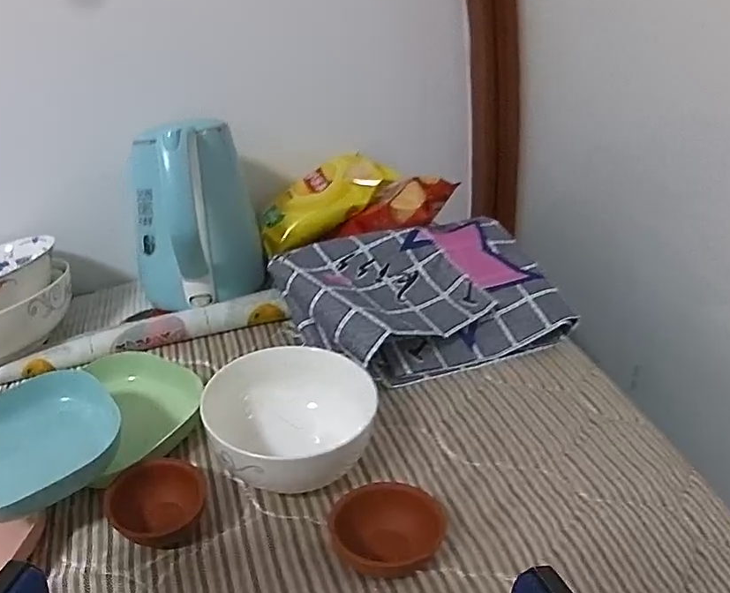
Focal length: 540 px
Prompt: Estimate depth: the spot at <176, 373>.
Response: Approximately 44.6cm.

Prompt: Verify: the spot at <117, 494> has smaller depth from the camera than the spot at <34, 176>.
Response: Yep.

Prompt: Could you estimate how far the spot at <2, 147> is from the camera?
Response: Approximately 55.7cm.

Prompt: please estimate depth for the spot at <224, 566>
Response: Approximately 30.3cm.

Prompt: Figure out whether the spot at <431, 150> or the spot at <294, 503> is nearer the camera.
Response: The spot at <294, 503>.

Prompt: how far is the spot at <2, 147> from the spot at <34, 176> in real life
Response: Approximately 6.0cm.

